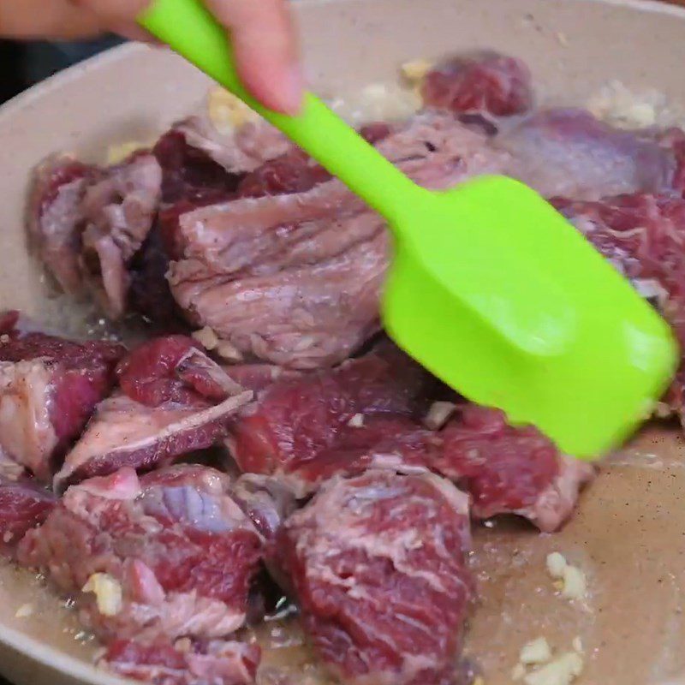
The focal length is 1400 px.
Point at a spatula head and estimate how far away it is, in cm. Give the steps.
Location: (527, 315)
Edge pixels: (403, 217), (647, 413)
Apparent span = sqrt((647 - 403)**2 + (413 - 217)**2) = 313 px
Actual span ~ 8.2 cm
Depth = focal length * actual span / apparent span = 1400 * 8.2 / 313 = 36.7 cm
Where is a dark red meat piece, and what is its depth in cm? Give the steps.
Location: (153, 553)
Edge pixels: (28, 534), (258, 567)
Apparent span = sqrt((258 - 28)**2 + (567 - 534)**2) = 232 px
Actual span ~ 5.6 cm
Depth = focal length * actual span / apparent span = 1400 * 5.6 / 232 = 33.8 cm
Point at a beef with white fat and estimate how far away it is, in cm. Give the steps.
Location: (402, 438)
Edge pixels: (247, 408), (592, 477)
Apparent span = sqrt((592 - 247)**2 + (477 - 408)**2) = 352 px
Actual span ~ 9.1 cm
Depth = focal length * actual span / apparent span = 1400 * 9.1 / 352 = 36.2 cm
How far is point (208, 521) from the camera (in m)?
0.342
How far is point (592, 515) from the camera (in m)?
0.366
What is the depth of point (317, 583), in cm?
32.7
